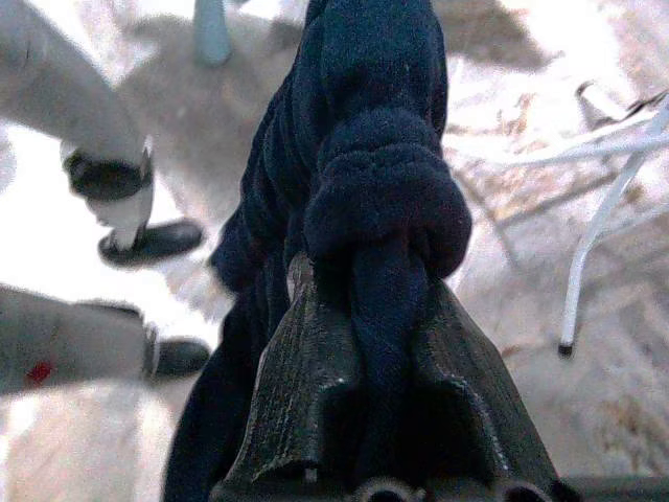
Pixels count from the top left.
Is point 115,400 farther from the camera than point 596,167? Return a boolean. False
Identify the one closer to the camera: point 608,130 or point 340,103. Point 340,103.
What distance separates point 407,112 from the camera? Approximately 3.1 inches.
How far away from the viewer does point 388,236 sit? Approximately 2.7 inches.
